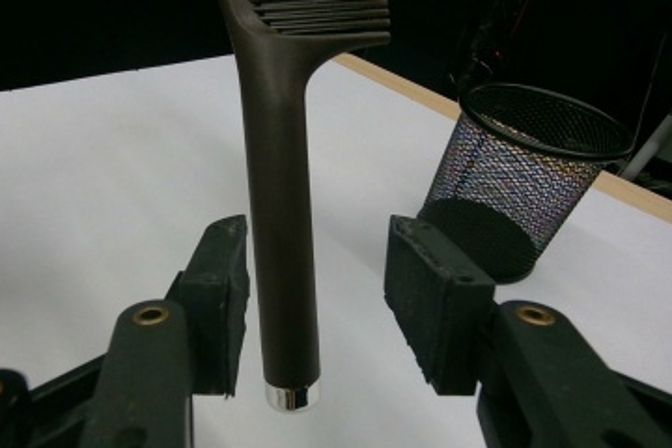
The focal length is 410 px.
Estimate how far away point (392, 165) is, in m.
0.356
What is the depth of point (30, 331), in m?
0.201
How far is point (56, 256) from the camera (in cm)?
23.9
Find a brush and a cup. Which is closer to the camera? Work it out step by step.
Brush: at (277, 53), depth ~ 8.6 cm
Cup: at (534, 144), depth ~ 19.6 cm
Comparison: 8.6 < 19.6
Closer to the camera: brush
